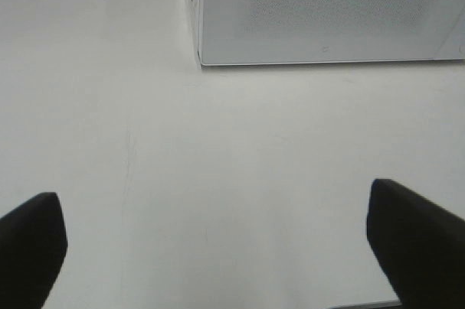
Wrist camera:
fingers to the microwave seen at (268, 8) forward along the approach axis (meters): 0.387
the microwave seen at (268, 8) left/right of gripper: right
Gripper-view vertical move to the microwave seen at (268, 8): up
